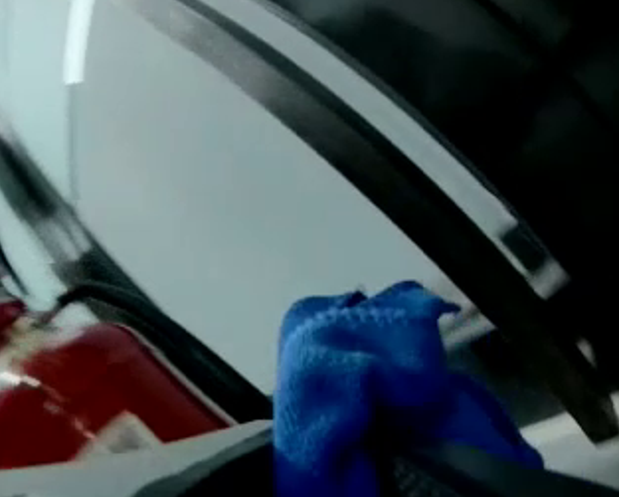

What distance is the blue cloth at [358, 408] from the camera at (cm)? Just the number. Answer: 8.0
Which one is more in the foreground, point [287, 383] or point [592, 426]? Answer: point [287, 383]
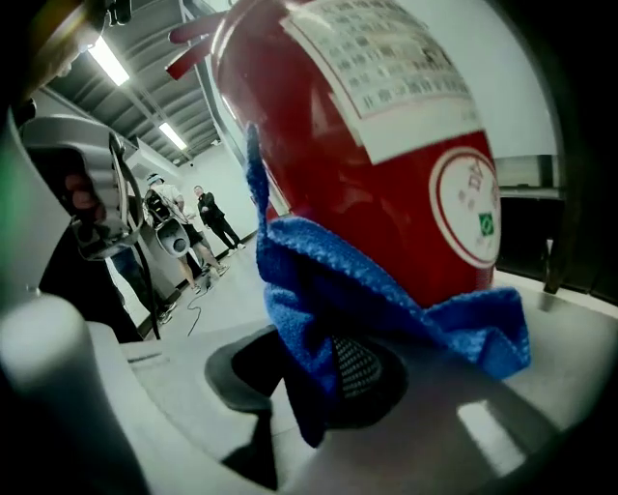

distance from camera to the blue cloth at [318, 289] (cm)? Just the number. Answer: 9.6
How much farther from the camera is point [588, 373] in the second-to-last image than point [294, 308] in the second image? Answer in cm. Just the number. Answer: 5.2
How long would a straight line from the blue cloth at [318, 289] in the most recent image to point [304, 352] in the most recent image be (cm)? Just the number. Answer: 4.1
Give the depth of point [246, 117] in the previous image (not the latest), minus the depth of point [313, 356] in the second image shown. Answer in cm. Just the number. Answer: 21.5
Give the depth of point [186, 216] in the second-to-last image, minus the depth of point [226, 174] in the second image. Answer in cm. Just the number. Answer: -307.4
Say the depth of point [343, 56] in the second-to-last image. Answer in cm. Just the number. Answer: 21.9
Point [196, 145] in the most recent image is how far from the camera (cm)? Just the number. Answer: 294.8
